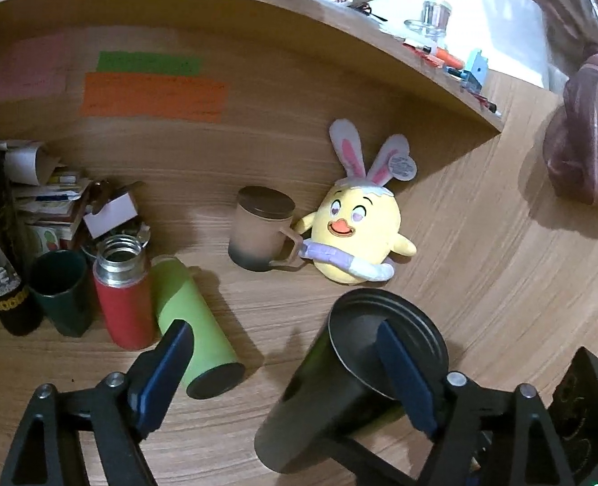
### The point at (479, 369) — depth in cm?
32.7

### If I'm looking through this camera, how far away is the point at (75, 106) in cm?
24.4

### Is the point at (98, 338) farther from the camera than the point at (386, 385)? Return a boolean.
true

